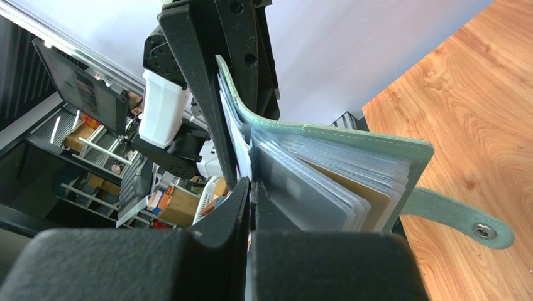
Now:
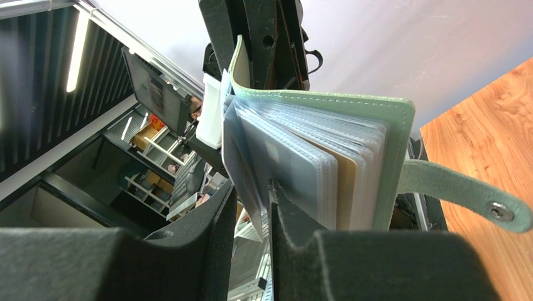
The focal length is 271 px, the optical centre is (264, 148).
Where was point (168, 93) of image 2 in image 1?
[100, 90]
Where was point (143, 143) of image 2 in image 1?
[78, 144]
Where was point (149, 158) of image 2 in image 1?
[88, 160]
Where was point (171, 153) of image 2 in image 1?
[113, 152]
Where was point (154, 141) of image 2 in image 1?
[91, 141]
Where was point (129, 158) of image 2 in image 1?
[64, 163]
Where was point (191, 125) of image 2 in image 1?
[132, 122]
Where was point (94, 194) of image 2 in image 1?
[24, 207]
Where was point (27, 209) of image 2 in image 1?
out of view
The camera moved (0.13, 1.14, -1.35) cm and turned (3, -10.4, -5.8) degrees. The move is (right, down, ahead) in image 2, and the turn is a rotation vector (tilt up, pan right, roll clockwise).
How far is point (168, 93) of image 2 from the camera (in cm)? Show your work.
Match in image 1: (100, 90)
Lens distortion: small
With the camera's turn undone = (100, 90) rotated by (-3, 10.4, 5.8) degrees = (168, 96)
Parallax in y = 96 − 93 = 3 px, too small to triangulate
Depth by eye ≈ 67.4 cm
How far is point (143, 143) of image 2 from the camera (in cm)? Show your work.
Match in image 1: (78, 144)
Lens distortion: small
With the camera's turn undone = (78, 144) rotated by (-3, 10.4, 5.8) degrees = (144, 143)
Parallax in x = 144 − 143 = 1 px, too small to triangulate
Depth by eye ≈ 453.5 cm
